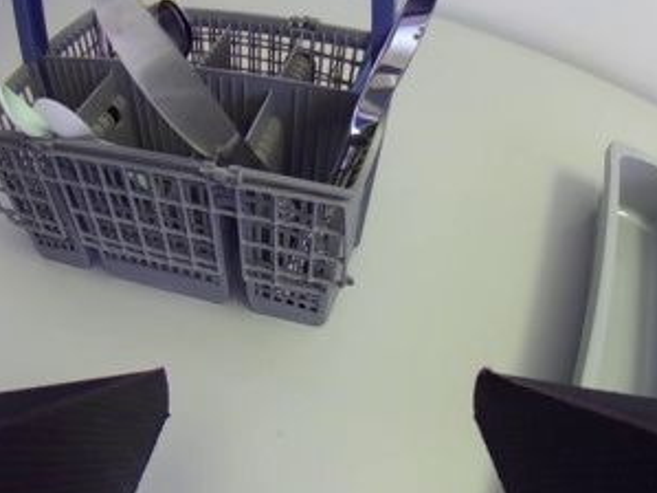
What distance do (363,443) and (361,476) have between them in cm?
1.9

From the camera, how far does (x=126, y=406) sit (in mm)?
80

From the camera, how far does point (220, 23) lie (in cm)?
30.7

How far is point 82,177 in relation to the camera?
0.783ft

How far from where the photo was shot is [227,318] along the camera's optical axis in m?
0.299

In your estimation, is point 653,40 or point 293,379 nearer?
point 293,379

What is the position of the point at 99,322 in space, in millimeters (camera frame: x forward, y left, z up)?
(288, 143, -47)

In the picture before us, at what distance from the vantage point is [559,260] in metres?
0.350

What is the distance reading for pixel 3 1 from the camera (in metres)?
0.586

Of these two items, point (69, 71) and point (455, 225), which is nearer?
point (69, 71)

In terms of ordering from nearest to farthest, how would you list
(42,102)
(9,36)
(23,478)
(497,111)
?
(23,478), (42,102), (497,111), (9,36)

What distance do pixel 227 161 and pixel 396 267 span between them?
0.504ft

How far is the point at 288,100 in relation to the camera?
270mm

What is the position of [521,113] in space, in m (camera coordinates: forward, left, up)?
(0.466, -0.195, 0.135)

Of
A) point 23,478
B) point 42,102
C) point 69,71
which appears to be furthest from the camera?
point 69,71

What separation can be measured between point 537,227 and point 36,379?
371 millimetres

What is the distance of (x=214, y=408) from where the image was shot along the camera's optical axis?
10.36 inches

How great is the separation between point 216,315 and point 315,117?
5.20 inches

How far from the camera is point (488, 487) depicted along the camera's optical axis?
9.64 inches

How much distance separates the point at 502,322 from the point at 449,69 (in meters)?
0.305

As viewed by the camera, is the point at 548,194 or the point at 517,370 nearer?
the point at 517,370

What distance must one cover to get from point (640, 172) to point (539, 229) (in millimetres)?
106

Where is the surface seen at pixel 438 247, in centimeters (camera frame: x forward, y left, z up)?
(34.8, -7.8, -0.1)
